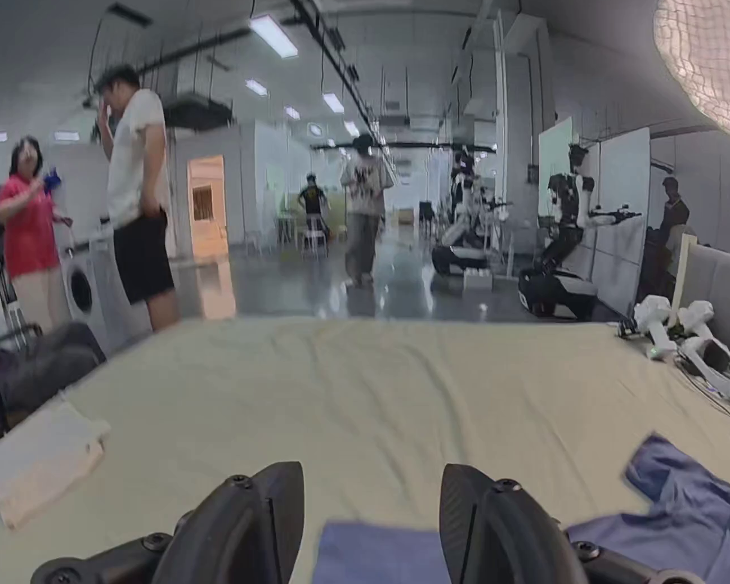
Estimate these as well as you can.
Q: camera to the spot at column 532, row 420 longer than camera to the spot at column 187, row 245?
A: No.
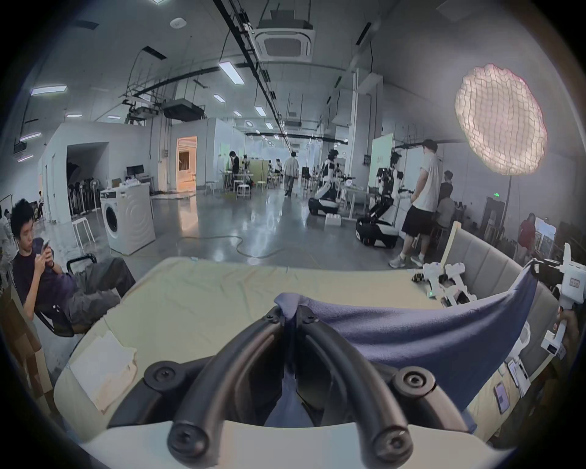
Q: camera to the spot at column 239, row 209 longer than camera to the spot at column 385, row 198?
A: Yes.
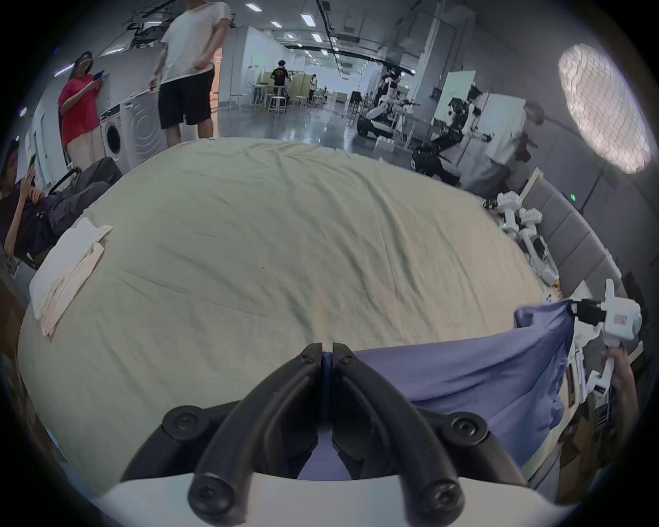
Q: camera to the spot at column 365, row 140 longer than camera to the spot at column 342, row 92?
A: No.
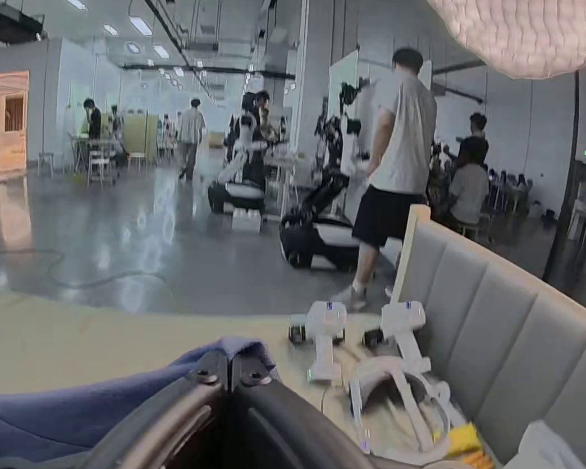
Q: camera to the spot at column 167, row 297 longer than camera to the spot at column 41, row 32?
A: No.
